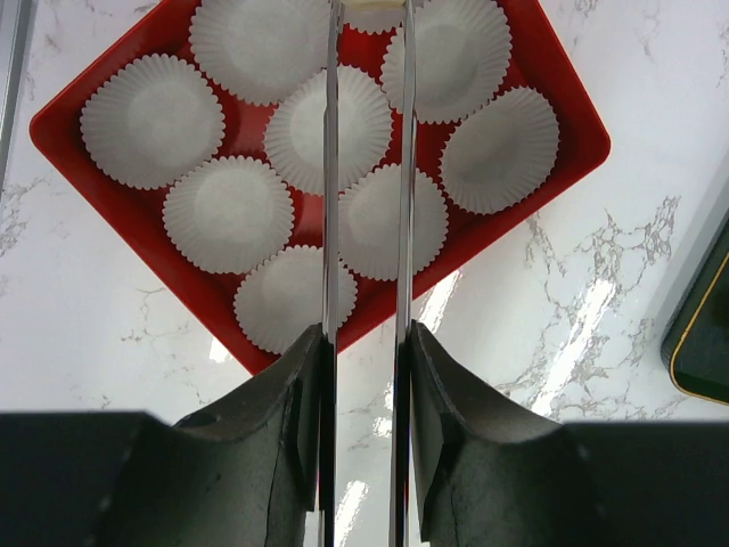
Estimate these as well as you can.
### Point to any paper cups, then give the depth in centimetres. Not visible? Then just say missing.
(228,213), 27 centimeters

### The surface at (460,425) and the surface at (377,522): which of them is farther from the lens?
the surface at (377,522)

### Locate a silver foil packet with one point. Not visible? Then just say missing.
missing

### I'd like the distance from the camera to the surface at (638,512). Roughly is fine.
3 centimeters

